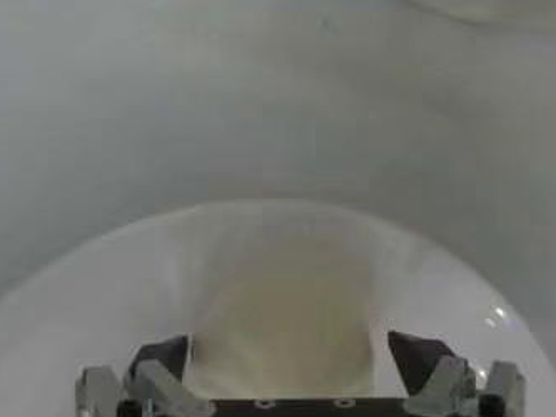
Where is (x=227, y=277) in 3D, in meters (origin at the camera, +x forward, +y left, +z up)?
(0.237, 0.022, -0.030)

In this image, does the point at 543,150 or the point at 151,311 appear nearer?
the point at 151,311

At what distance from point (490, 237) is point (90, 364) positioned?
19.7 cm

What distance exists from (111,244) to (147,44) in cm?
8.8

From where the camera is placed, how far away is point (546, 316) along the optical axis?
28.3 centimetres

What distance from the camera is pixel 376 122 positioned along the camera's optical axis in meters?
0.262

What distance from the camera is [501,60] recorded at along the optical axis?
275 mm

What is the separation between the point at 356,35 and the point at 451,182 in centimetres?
8.4

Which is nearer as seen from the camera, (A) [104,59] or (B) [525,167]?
(A) [104,59]

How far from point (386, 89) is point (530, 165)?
85 millimetres

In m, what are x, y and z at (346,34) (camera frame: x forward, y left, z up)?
(0.258, -0.032, 0.081)

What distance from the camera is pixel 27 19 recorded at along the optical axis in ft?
0.746

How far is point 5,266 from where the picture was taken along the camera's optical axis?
22.5 cm

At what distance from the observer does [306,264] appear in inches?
9.53

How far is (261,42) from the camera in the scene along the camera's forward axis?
0.817 feet

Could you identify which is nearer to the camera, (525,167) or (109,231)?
(109,231)

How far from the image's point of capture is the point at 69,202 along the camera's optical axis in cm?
23.1

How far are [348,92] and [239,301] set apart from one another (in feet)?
0.355

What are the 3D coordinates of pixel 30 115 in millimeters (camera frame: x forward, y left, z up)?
(228, 103, 39)

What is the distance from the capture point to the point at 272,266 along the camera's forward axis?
240 millimetres
